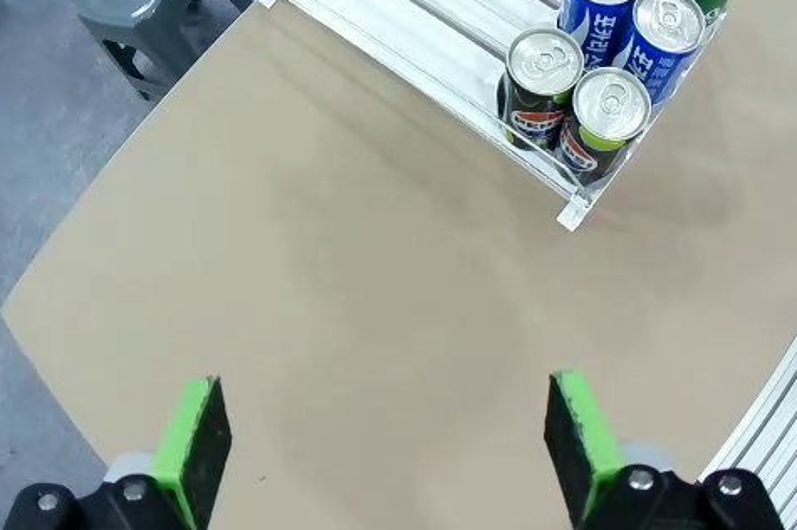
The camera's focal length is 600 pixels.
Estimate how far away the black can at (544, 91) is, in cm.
40.0
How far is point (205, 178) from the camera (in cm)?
54.2
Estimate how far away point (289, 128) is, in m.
0.541
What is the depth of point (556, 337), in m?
0.461
